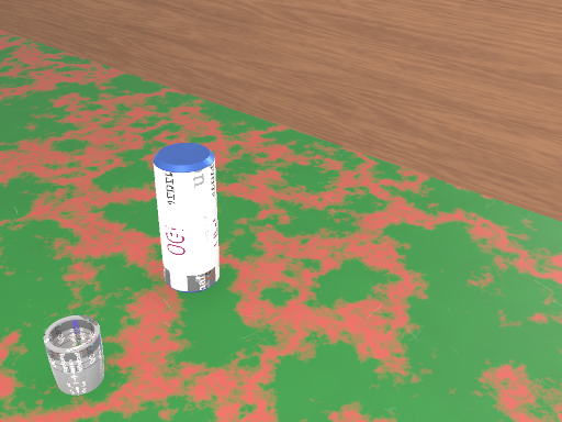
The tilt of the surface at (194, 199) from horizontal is 90°.
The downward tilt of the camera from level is 31°.
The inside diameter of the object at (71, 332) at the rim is 3.3 cm.
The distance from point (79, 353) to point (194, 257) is 14.2 cm.
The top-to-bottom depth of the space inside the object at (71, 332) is 4.5 cm.
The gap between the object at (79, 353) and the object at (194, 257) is 10.3 cm.
